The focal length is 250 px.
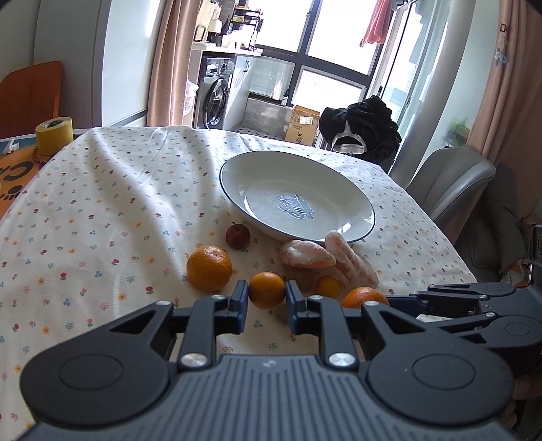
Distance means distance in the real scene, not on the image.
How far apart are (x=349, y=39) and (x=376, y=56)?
34.1cm

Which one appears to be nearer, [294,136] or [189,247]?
[189,247]

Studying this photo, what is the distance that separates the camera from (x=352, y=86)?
2.393 meters

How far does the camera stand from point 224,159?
0.413m

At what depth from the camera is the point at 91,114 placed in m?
0.720

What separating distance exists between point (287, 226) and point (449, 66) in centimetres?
134.1

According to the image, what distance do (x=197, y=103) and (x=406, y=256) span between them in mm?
1610

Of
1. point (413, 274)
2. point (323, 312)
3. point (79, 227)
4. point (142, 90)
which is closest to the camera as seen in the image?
point (323, 312)

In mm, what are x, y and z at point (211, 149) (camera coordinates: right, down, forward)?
(-96, -131, 408)

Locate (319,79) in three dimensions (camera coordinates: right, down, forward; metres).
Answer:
(0.579, -1.639, 2.433)

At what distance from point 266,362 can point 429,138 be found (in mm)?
1456

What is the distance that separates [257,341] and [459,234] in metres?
1.444

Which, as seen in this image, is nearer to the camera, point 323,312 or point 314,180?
point 323,312

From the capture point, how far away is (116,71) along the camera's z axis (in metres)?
0.700

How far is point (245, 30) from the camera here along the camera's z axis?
2.057 m

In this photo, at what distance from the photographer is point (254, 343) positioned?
186 millimetres

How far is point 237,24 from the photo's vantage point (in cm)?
202.9

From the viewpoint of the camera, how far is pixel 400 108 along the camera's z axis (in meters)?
1.374

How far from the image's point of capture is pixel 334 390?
4.7 centimetres

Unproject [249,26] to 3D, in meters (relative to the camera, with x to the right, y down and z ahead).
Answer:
(-0.196, -2.099, 2.038)

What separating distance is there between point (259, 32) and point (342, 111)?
1838mm

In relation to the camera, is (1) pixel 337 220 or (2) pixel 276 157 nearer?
(1) pixel 337 220

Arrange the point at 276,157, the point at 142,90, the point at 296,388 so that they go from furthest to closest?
the point at 142,90 > the point at 276,157 > the point at 296,388
